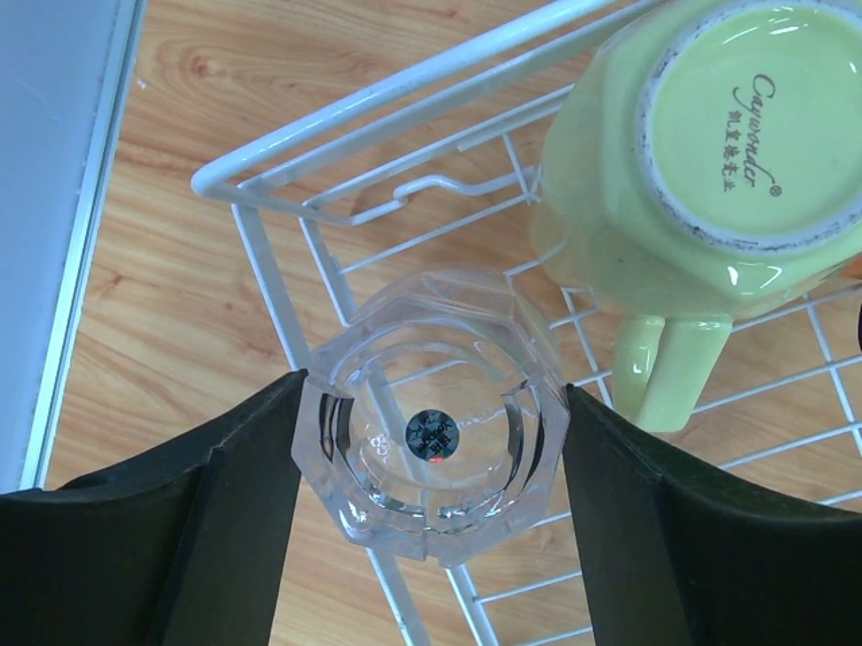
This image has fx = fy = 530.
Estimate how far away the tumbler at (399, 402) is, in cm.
13.2
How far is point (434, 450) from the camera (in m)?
0.133
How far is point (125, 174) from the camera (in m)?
0.283
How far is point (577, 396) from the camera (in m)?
0.134
